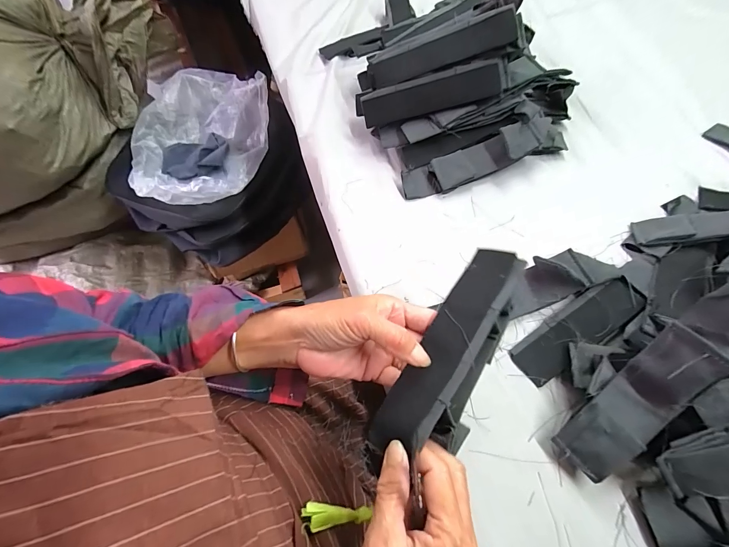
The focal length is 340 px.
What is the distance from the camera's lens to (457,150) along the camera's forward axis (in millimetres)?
470

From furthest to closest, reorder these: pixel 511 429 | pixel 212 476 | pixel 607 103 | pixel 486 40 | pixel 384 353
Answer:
pixel 607 103, pixel 486 40, pixel 511 429, pixel 384 353, pixel 212 476

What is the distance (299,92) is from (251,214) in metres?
0.353

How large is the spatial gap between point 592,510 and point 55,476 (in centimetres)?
37.8

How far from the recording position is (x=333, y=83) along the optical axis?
0.606m

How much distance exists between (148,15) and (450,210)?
103.5 cm

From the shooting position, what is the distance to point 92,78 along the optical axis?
2.955ft

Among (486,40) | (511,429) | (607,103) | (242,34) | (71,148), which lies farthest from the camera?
(242,34)

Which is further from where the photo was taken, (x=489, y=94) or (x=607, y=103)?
(x=607, y=103)

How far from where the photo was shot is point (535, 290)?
37.8cm

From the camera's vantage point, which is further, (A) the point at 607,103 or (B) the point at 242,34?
(B) the point at 242,34

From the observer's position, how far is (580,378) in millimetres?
325

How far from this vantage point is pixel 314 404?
0.379 metres

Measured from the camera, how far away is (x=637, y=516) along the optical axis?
285mm

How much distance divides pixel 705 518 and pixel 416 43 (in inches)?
23.28

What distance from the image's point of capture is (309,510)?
26.6cm

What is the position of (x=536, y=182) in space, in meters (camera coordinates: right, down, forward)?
(0.247, -0.132, 0.480)

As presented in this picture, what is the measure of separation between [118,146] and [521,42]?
42.56 inches

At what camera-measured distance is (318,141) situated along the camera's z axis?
52.9cm

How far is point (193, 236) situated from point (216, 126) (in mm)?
316

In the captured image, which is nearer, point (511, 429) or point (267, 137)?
point (511, 429)

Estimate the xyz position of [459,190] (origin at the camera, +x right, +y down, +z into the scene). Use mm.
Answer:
(135, -118, 474)

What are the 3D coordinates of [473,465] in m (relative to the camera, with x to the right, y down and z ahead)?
(0.101, 0.177, 0.310)
